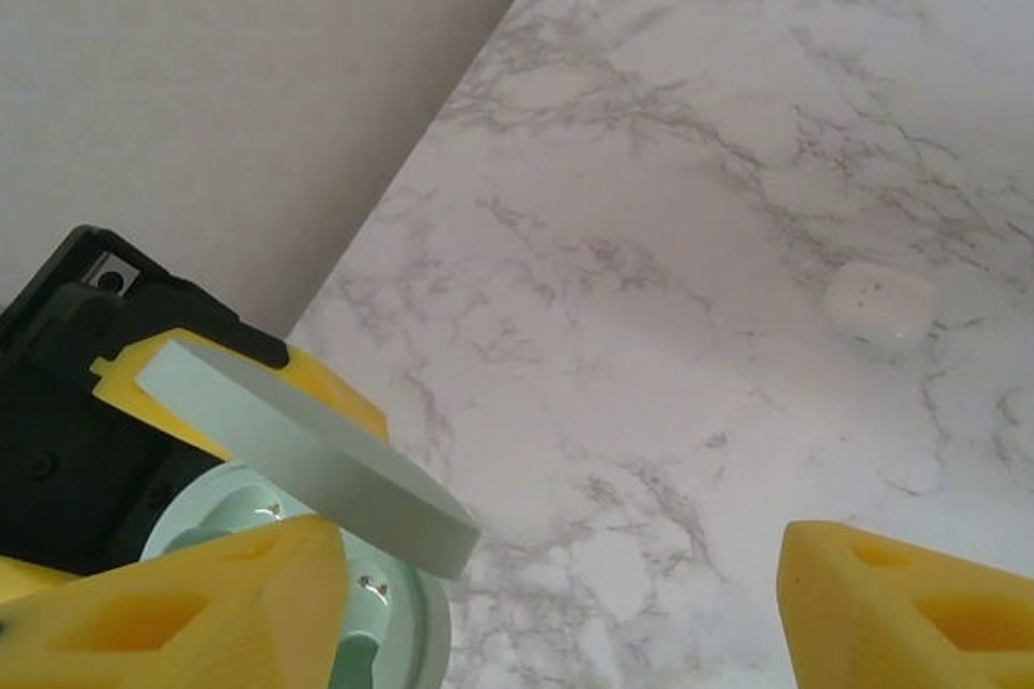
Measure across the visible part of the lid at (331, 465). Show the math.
True size ~ 5.4 cm
Endpoints: (158, 354), (469, 554)
Size in pixels = sqrt((469 - 158)**2 + (554 - 354)**2) = 370 px
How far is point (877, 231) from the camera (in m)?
0.437
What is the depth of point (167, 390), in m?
0.099
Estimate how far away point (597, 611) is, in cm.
41.5
